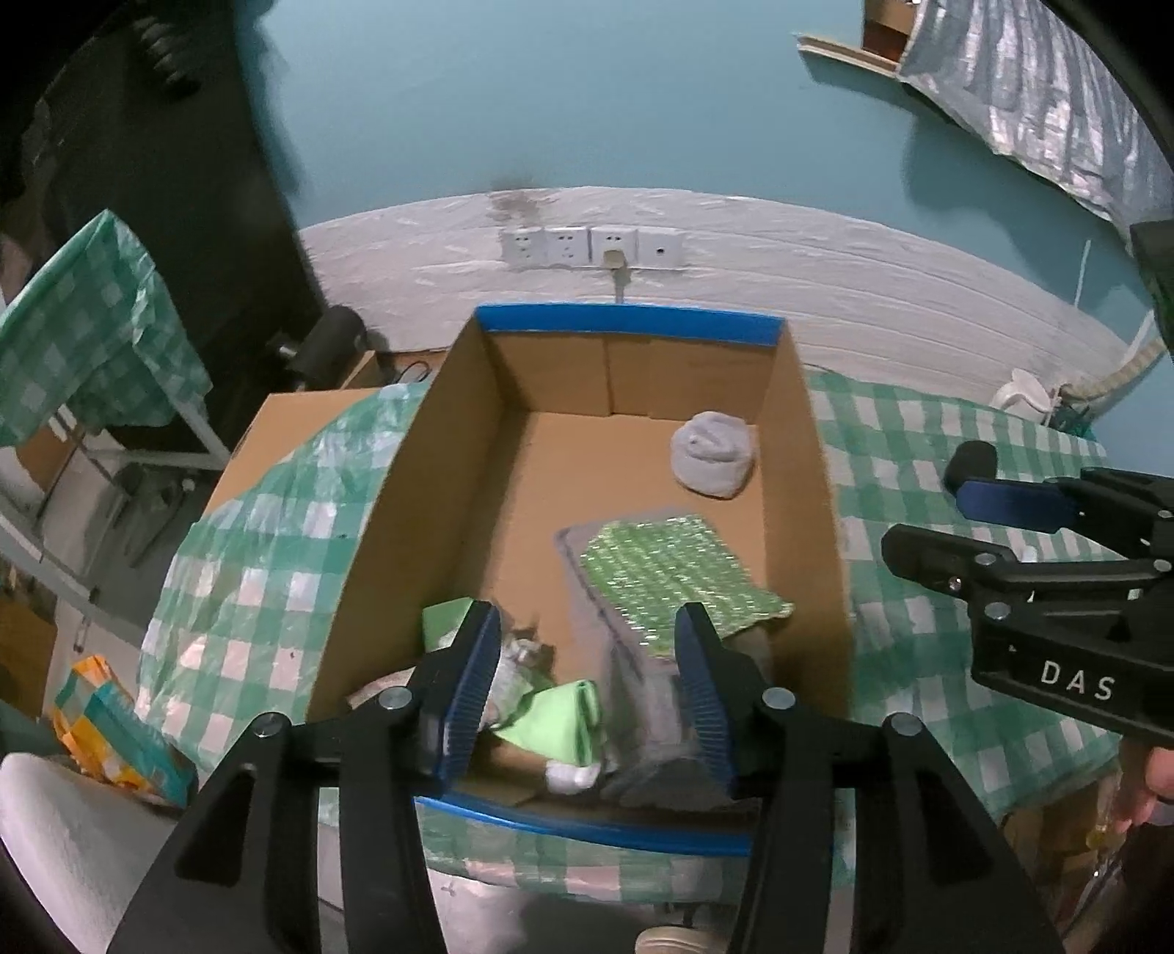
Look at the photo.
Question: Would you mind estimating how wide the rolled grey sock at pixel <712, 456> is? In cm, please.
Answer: 6.2 cm

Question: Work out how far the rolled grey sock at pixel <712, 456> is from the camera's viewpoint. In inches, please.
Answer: 11.8 in

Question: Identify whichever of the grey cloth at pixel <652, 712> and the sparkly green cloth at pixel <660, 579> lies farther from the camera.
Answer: The sparkly green cloth

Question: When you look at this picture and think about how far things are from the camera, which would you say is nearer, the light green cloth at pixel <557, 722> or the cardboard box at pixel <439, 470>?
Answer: The light green cloth

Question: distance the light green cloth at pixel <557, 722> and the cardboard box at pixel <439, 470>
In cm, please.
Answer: 17.3 cm

